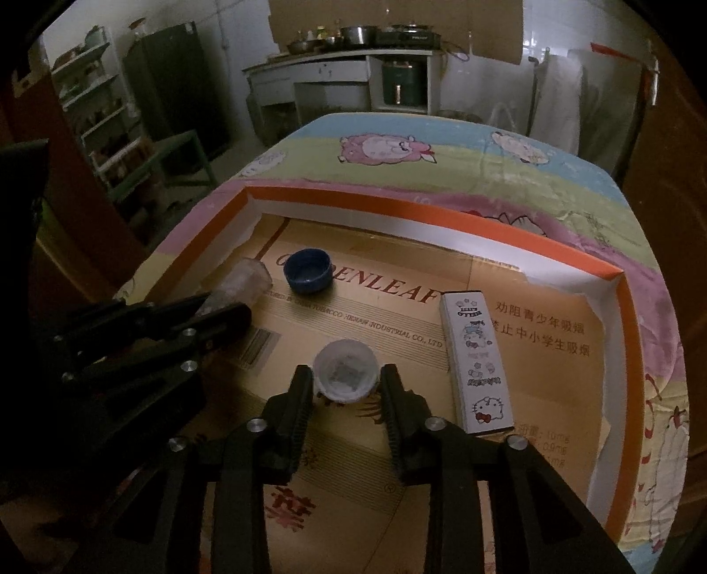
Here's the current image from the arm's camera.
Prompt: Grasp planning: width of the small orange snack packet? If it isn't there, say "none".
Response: none

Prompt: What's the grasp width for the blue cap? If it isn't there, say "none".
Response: ~3.0 centimetres

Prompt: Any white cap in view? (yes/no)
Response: yes

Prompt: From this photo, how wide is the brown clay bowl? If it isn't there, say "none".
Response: none

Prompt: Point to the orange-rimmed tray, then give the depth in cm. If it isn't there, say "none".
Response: (463,238), 16.1 centimetres

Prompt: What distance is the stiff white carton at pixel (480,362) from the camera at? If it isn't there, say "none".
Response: ~11.3 centimetres

